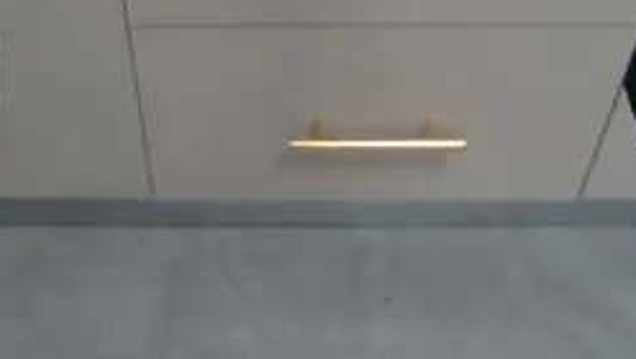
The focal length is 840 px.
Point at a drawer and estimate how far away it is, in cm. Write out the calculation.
Position in the image: (514, 85)
Opposite edges: (145, 115), (609, 112)
Apparent size = sqrt((609 - 145)^2 + (115 - 112)^2) = 464 px
Real size ≈ 41.7 cm
Depth = focal length * real size / apparent size = 840 * 41.7 / 464 = 75.5 cm
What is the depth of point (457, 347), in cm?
76.3
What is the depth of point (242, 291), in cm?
80.6
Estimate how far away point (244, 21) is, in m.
0.667
